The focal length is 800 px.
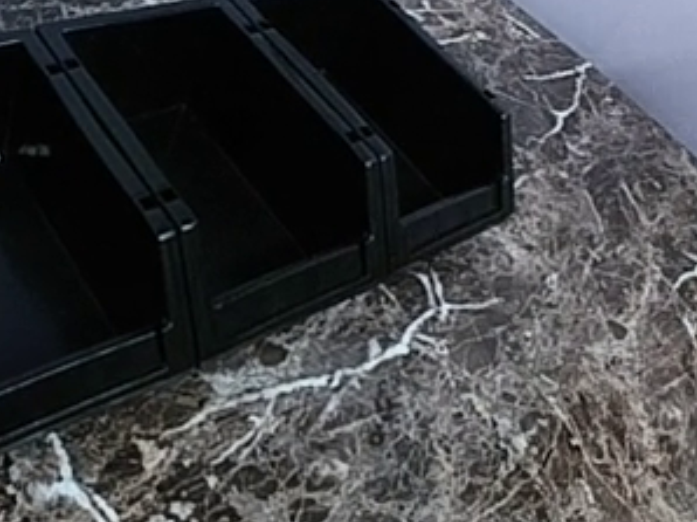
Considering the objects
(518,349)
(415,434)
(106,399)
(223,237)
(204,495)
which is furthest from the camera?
(518,349)

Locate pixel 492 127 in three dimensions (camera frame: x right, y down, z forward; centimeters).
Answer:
(8.8, -7.8, 47.6)

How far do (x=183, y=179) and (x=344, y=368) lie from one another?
140 mm

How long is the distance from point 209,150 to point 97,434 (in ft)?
0.64

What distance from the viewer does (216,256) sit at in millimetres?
420

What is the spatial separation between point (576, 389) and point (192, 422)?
0.23 meters

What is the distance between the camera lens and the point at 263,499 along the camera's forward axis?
1.143ft

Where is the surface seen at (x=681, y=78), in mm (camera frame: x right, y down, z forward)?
(350, -177, 772)

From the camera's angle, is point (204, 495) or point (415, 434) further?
point (415, 434)

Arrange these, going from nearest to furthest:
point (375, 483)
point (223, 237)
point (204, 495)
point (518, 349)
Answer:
point (204, 495) < point (375, 483) < point (223, 237) < point (518, 349)

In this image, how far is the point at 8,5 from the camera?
482 mm

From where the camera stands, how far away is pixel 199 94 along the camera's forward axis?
1.534 feet

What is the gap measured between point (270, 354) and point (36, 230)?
0.13m

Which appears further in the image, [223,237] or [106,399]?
[223,237]

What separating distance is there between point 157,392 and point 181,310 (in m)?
0.05

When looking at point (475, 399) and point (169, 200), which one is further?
point (475, 399)

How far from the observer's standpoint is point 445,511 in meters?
0.38

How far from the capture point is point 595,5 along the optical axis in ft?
2.62

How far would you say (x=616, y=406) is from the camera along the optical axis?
0.47m

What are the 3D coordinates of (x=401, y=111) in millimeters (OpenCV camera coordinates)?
(36, -97, 522)

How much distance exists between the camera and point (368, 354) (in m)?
0.42

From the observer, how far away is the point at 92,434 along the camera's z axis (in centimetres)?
33.3

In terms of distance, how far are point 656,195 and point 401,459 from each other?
14.71 inches
